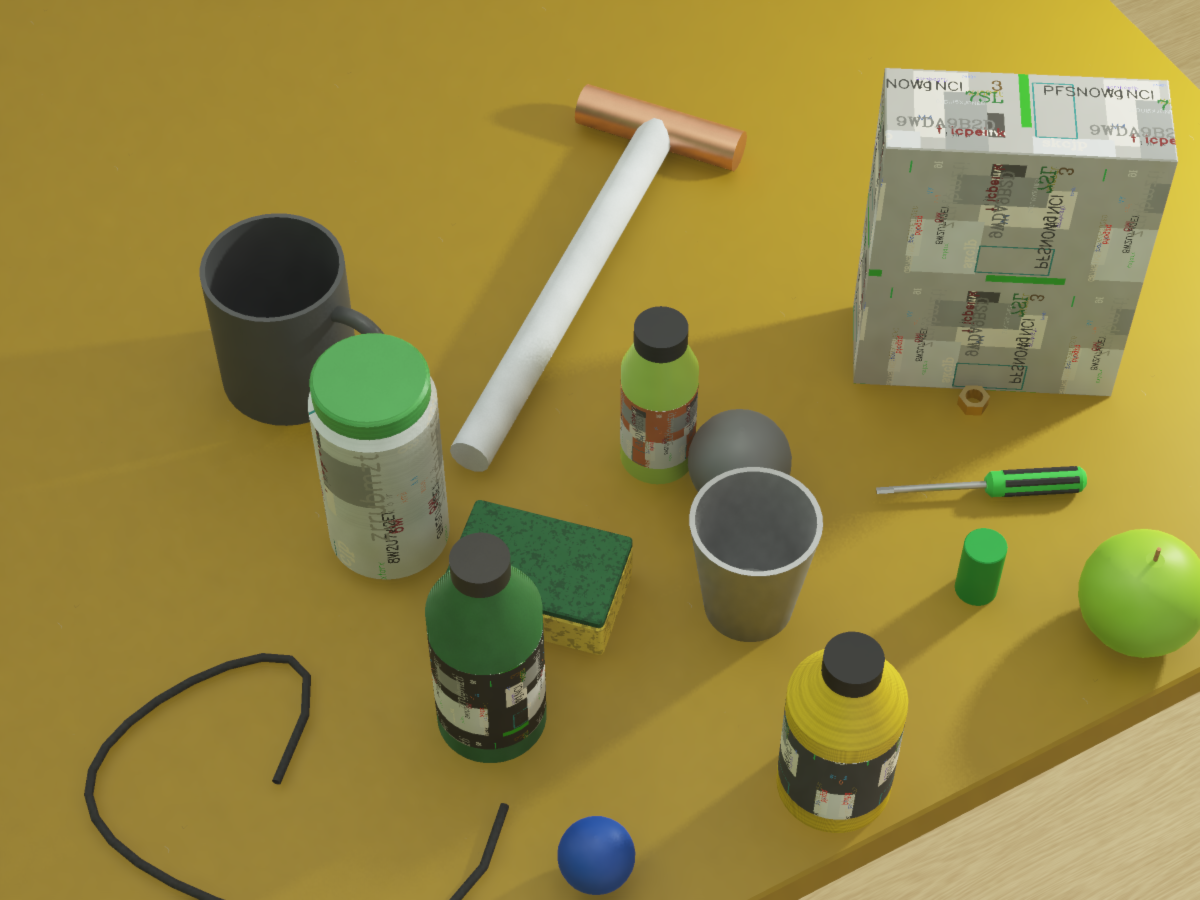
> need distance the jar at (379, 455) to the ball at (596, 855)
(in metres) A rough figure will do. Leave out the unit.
0.2
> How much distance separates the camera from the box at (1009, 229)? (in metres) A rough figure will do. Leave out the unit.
1.3
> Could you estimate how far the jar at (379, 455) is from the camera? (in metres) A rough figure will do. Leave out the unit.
1.2
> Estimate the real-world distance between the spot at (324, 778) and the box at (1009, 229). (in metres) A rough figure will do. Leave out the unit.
0.5
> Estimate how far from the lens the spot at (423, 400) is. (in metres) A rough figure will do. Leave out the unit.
1.2
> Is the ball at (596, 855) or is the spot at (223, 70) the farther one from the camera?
spot at (223, 70)
